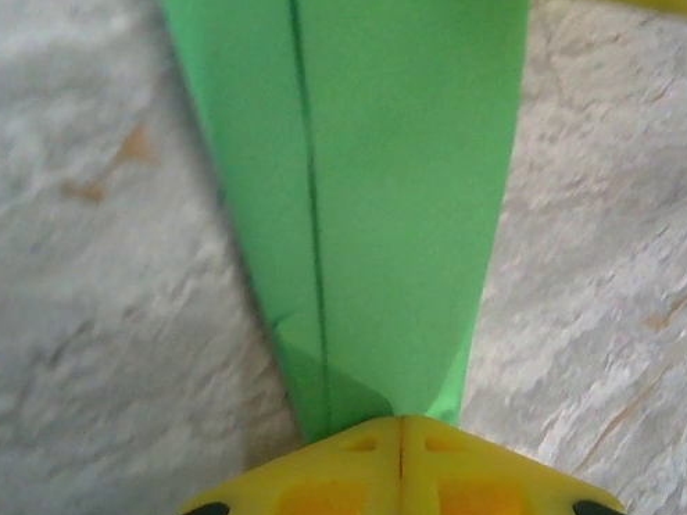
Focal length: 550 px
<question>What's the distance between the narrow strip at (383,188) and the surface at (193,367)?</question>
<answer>Close to 0.037 m.</answer>
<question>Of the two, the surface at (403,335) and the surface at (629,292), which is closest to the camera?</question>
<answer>The surface at (403,335) is the nearer one.</answer>
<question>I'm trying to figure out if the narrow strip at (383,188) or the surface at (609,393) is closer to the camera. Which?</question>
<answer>The narrow strip at (383,188), it seems.</answer>
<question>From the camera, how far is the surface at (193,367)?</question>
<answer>Somewhere near 0.076 m.</answer>
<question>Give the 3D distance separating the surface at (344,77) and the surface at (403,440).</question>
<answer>It comes to 0.052 m.</answer>
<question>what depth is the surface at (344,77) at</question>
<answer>Around 0.073 m.</answer>
